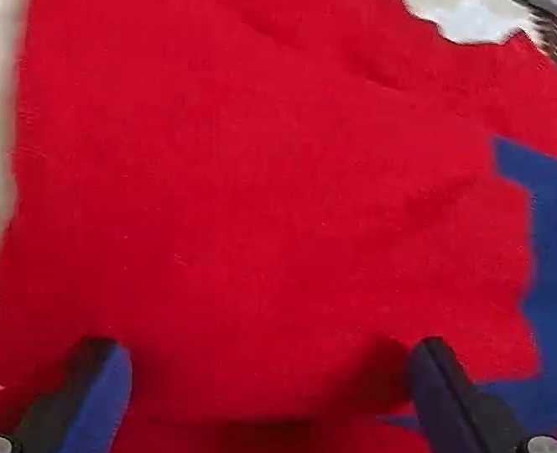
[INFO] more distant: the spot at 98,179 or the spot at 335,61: the spot at 335,61
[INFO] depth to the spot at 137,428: 11.5 centimeters
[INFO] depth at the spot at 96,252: 12.3 centimeters
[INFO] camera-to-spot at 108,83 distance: 14.4 centimeters
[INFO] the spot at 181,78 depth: 15.3 centimeters
